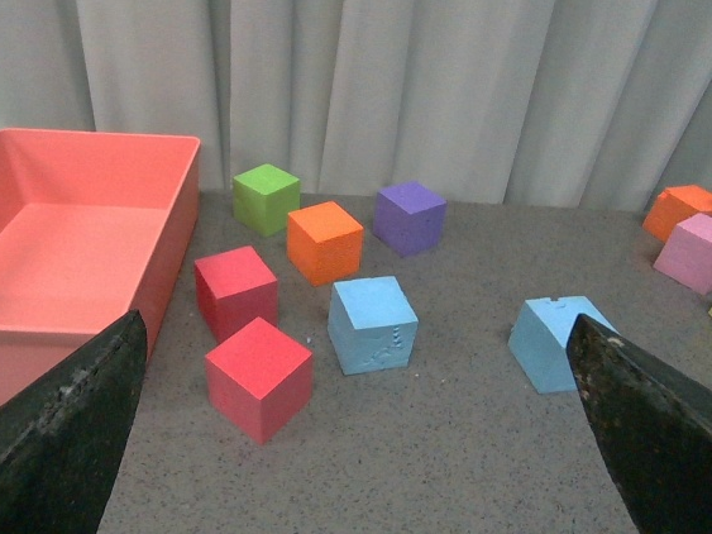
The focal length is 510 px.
Pointing the fingers straight at the red cube seen at [261, 370] calls for a shift of 44 millimetres left and 207 millimetres down.
Right now, the marked blue block seen at [373, 322] is 332 millimetres from the gripper tips.
The estimated depth of the red cube seen at [261, 370] from the camera is 376 millimetres.
